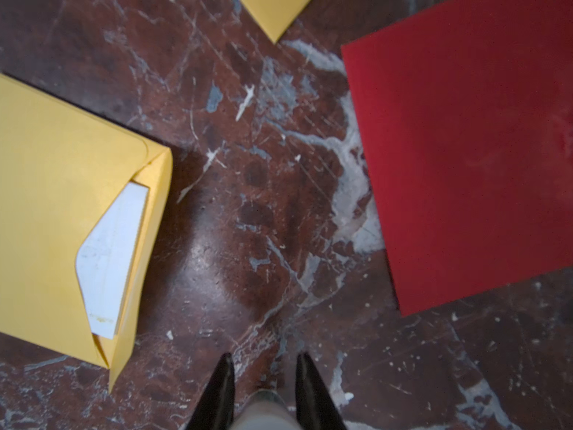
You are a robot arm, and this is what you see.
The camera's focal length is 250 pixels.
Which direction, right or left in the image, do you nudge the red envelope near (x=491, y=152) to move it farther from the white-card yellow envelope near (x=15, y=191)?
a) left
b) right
b
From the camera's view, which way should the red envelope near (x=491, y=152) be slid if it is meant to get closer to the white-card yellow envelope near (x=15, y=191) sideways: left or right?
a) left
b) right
a
